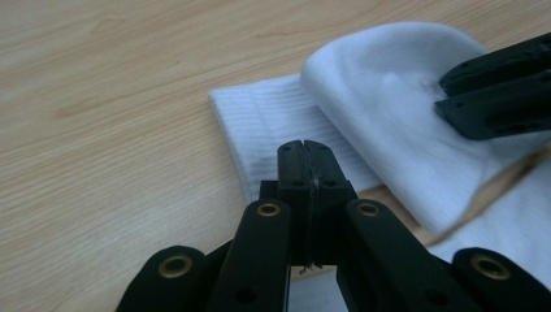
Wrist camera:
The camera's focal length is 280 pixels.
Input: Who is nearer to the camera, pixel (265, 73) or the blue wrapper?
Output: Not found
